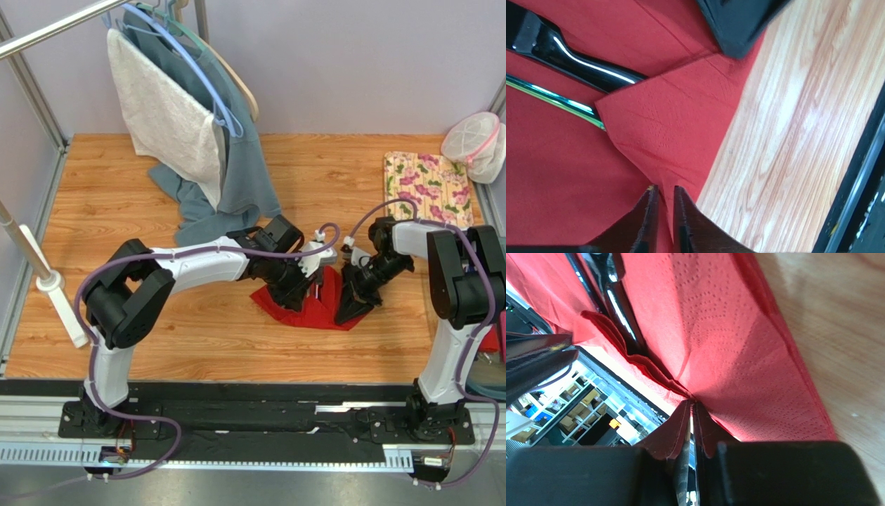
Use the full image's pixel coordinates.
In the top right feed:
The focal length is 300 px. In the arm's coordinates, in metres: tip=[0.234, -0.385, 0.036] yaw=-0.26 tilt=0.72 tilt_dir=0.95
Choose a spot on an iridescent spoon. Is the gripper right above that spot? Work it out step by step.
Iridescent spoon: at (518, 83)
Where the gripper would land: (654, 181)
Offset right in the image ≈ -0.067 m
Offset up in the image ≈ 0.053 m
Image right, in the arm's axes = (cos(yaw), sin(yaw)) = (cos(-0.26), sin(-0.26)) = (0.966, -0.257)
Image up, in the arm's axes = (-sin(yaw), cos(yaw)) = (0.257, 0.966)
Move = offset right × image right + offset up × image up = -0.067 × (0.966, -0.257) + 0.053 × (0.257, 0.966) = (-0.051, 0.068) m
Target = tip + move = (0.234, -0.385) + (-0.051, 0.068) = (0.183, -0.317) m
Length of the move = √((-0.051)² + 0.068²) = 0.085 m
Lined up (within 0.02 m)? 0.085 ≥ 0.02, so no
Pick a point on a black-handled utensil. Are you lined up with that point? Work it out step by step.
Black-handled utensil: at (570, 54)
Where the gripper would land: (654, 181)
Offset right in the image ≈ -0.043 m
Offset up in the image ≈ 0.067 m
Image right, in the arm's axes = (cos(yaw), sin(yaw)) = (cos(-0.26), sin(-0.26)) = (0.966, -0.257)
Image up, in the arm's axes = (-sin(yaw), cos(yaw)) = (0.257, 0.966)
Move = offset right × image right + offset up × image up = -0.043 × (0.966, -0.257) + 0.067 × (0.257, 0.966) = (-0.024, 0.076) m
Target = tip + move = (0.234, -0.385) + (-0.024, 0.076) = (0.210, -0.309) m
Length of the move = √((-0.024)² + 0.076²) = 0.080 m
Lined up (within 0.02 m)? 0.080 ≥ 0.02, so no
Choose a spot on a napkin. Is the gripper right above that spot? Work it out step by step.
Napkin: at (508, 160)
Where the gripper would land: (654, 181)
Offset right in the image ≈ -0.075 m
Offset up in the image ≈ 0.016 m
Image right, in the arm's axes = (cos(yaw), sin(yaw)) = (cos(-0.26), sin(-0.26)) = (0.966, -0.257)
Image up, in the arm's axes = (-sin(yaw), cos(yaw)) = (0.257, 0.966)
Move = offset right × image right + offset up × image up = -0.075 × (0.966, -0.257) + 0.016 × (0.257, 0.966) = (-0.068, 0.035) m
Target = tip + move = (0.234, -0.385) + (-0.068, 0.035) = (0.166, -0.350) m
Length of the move = √((-0.068)² + 0.035²) = 0.076 m
Lined up (within 0.02 m)? 0.076 ≥ 0.02, so no
